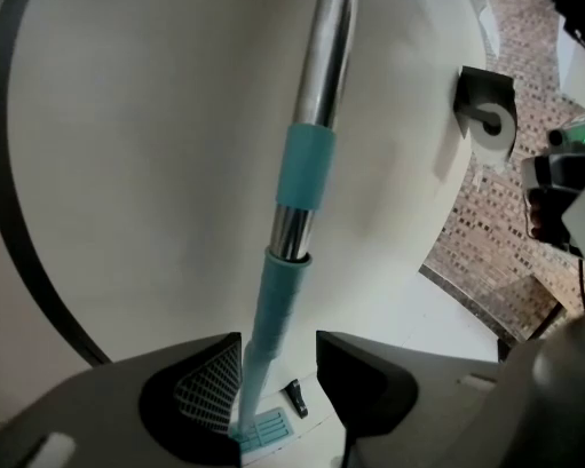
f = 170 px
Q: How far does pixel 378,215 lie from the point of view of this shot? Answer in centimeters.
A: That's 21.6cm.
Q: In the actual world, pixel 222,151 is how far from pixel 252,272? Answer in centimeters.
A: About 10.1cm apart.
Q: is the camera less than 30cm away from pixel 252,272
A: Yep.
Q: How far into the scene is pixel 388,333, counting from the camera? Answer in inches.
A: 36.0in from the camera.
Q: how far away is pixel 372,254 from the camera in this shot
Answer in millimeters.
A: Its depth is about 263mm.
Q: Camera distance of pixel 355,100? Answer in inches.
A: Its depth is about 4.6in.
